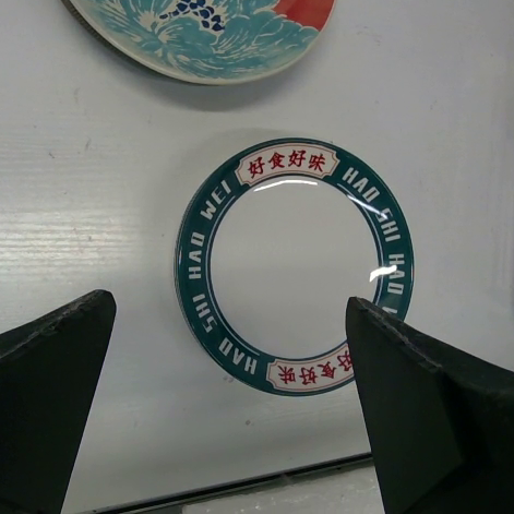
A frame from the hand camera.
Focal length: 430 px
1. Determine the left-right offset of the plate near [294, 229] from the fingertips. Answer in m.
Best guess: 0.046 m to the right.
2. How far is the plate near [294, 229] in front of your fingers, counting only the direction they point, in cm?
16.3 cm more.
